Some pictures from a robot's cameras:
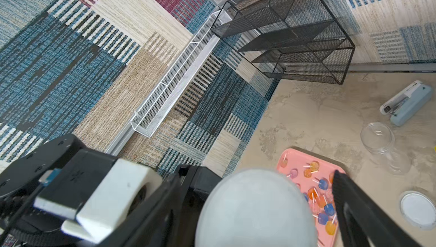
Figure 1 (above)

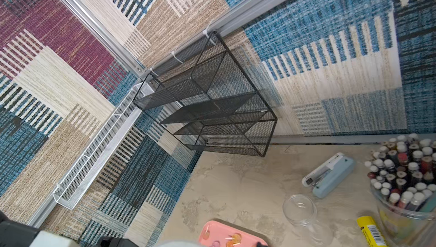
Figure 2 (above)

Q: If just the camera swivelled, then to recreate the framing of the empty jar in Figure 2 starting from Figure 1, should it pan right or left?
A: right
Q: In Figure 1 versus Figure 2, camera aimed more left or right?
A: left
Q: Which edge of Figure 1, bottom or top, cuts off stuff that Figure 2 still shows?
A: top
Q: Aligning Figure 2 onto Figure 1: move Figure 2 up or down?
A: up
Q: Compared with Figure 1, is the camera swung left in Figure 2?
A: no
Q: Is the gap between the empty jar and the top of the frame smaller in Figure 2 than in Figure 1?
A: no
